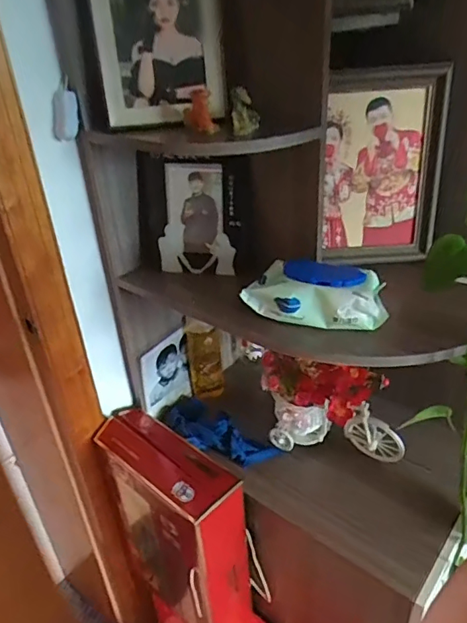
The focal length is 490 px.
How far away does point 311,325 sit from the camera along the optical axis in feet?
2.238

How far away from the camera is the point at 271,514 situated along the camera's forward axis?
89.0 cm

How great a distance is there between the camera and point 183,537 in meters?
0.852

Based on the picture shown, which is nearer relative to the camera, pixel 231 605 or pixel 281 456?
pixel 281 456

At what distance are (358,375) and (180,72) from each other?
52.8 cm

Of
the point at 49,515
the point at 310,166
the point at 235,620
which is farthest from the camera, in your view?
the point at 49,515

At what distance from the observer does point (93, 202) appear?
805mm

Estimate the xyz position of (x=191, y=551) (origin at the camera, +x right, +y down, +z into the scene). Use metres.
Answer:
(-0.073, 0.417, 0.857)

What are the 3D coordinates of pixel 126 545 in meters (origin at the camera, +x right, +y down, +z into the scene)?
(-0.241, 0.525, 1.106)

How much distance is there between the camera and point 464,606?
343 mm

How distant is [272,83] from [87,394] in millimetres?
623

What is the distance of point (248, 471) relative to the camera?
922mm

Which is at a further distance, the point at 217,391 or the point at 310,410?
the point at 217,391

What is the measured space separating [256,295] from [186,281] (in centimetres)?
19.5

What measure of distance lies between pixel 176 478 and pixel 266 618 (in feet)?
1.522

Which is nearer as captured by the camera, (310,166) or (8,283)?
(310,166)

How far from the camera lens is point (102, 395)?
1.016 meters

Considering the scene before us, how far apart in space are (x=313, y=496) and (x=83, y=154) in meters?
0.701

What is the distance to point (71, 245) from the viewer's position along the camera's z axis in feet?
2.755

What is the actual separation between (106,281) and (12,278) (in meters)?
0.163

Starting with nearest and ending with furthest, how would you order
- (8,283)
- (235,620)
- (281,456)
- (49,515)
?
(8,283) → (281,456) → (235,620) → (49,515)

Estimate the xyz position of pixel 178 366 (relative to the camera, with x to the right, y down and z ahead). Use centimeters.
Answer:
(-11.8, 11.7, 105.7)

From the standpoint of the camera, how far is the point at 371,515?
34.27 inches
